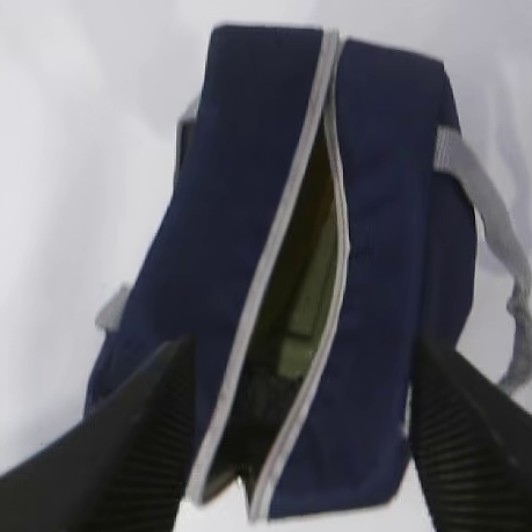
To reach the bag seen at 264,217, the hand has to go left.
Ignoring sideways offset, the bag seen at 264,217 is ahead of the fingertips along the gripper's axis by 105 mm.
